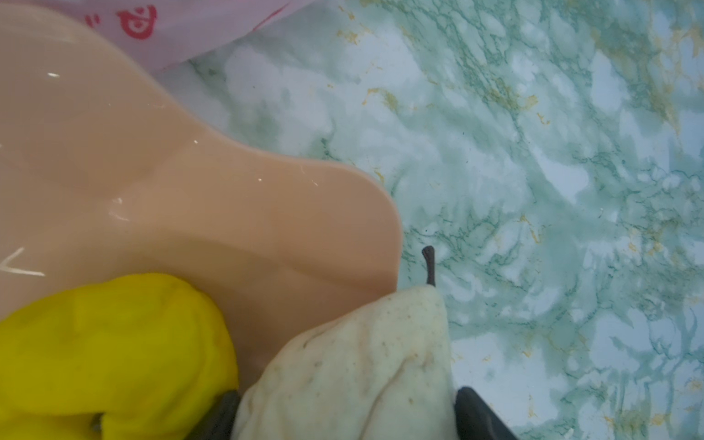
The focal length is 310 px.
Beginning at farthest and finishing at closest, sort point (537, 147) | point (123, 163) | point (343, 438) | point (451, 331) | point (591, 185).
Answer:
1. point (591, 185)
2. point (537, 147)
3. point (451, 331)
4. point (123, 163)
5. point (343, 438)

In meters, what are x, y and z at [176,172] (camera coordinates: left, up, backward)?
(0.059, 0.015, -0.103)

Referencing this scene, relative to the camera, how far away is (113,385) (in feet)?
0.23

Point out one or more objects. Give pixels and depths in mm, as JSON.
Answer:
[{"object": "yellow ribbed fruit", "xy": [87, 381], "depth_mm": 70}, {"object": "peach bowl", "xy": [97, 178], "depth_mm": 99}, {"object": "pale pear", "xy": [357, 415], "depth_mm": 72}]

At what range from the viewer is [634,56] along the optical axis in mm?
275

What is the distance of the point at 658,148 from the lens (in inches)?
11.37

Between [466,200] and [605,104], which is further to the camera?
[605,104]

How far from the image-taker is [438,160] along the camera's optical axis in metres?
0.20

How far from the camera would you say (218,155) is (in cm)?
10.0

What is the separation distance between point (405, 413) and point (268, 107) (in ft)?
0.46

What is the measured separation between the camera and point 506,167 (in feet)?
0.71

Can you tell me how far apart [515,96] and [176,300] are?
9.25 inches

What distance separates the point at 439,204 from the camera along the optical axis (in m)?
0.20

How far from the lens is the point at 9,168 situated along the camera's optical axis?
89mm

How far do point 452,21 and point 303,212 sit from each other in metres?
0.17

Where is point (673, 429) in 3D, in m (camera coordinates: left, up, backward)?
(-0.316, -0.195, -0.300)

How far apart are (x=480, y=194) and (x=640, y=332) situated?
0.22m
